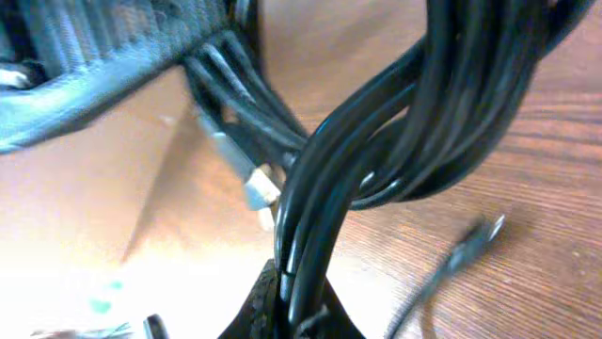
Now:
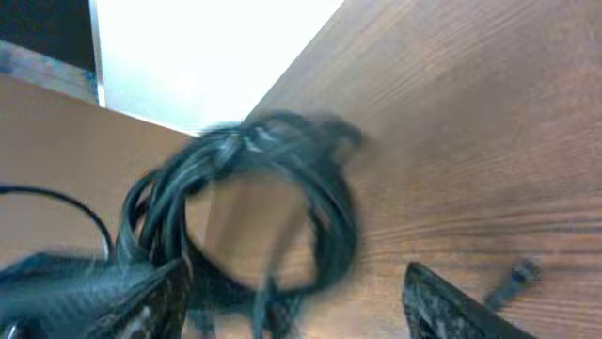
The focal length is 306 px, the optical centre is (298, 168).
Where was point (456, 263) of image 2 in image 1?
[548, 152]
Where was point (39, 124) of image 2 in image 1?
out of view
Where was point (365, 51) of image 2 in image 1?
out of view
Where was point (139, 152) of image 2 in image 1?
out of view
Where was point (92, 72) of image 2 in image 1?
out of view
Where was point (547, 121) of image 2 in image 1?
out of view
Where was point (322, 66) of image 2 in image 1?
out of view
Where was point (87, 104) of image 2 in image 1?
out of view
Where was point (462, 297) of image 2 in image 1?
on the gripper
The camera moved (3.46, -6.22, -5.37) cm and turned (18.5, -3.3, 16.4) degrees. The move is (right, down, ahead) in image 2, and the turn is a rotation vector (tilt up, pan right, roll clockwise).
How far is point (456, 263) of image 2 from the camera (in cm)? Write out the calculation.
Same point in image 1: (548, 152)
Lens distortion: small
Without the rotation = (548, 152) rotated by (-18.5, 3.3, -16.4) degrees = (577, 175)
Parallax in x = 577 - 456 = 121 px
Pixels from centre = 577 - 298 = 279 px
Depth = (focal length * move right - pixels from centre * move ahead) / parallax = (306 * 3.46 - 279 * (-5.37)) / 121 = (1058.76 - (-1498.23)) / 121 = 2556.99 / 121 = 21.1 cm
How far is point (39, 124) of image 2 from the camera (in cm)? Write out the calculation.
Same point in image 1: out of view, so can't triangulate
Depth by eye: about 76.8 cm
